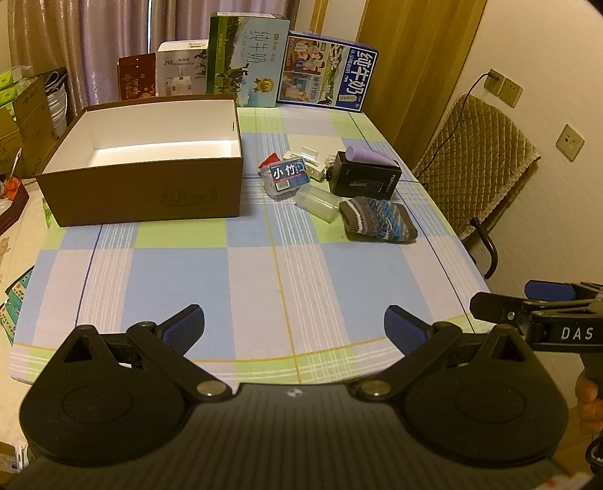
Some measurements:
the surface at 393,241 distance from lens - 488 mm.
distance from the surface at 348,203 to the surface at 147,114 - 458 mm.
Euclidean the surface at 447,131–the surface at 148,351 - 1201 mm.
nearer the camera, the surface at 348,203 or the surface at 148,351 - The surface at 148,351.
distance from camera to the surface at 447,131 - 955 mm.
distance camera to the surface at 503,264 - 842 mm.
